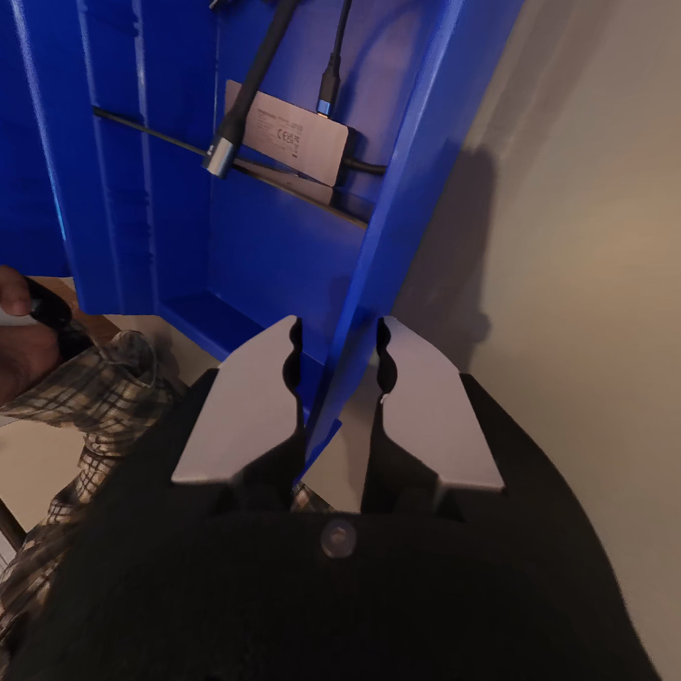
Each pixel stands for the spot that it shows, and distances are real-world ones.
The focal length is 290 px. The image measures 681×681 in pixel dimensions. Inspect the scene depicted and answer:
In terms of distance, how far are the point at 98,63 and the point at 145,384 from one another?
0.942 ft

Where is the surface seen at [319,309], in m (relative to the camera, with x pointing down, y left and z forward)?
(-0.025, 0.017, 0.228)

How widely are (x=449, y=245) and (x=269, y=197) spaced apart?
0.457ft

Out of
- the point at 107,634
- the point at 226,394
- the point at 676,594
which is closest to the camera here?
the point at 107,634

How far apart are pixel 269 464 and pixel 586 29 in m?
0.198

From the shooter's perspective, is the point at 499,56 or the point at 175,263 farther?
the point at 175,263

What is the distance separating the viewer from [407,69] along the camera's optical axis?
0.490 feet

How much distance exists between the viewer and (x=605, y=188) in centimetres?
12.7

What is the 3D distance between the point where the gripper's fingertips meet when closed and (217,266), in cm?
18.4

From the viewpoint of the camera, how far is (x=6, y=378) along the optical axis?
0.222 meters

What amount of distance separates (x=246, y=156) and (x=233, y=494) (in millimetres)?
235

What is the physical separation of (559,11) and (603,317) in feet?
0.435

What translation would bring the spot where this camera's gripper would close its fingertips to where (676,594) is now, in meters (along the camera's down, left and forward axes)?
(0.156, -0.194, 0.021)

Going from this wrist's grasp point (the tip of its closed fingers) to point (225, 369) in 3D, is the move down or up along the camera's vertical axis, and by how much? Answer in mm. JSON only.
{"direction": "down", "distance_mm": 19}

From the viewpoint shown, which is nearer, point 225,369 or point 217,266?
point 225,369

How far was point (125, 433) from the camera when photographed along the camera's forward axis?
1.140 feet

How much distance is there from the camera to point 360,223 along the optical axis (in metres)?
0.129

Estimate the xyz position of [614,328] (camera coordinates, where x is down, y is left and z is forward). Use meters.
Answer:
(-0.006, -0.135, 0.141)

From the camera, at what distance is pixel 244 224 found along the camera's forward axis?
238 mm

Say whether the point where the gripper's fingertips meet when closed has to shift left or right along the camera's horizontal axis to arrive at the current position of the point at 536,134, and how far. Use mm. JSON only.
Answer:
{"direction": "right", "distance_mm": 91}

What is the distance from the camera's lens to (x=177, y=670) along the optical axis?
36mm

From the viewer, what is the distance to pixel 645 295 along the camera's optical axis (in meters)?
0.132

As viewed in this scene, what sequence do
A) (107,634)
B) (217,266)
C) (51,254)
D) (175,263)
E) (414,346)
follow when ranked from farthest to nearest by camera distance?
1. (51,254)
2. (217,266)
3. (175,263)
4. (414,346)
5. (107,634)

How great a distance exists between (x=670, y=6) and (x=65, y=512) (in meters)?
0.635

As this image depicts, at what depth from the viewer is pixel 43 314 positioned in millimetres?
233

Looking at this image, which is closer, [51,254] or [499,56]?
[499,56]

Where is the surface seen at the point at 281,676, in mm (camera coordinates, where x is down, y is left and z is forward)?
(42, 7, 36)
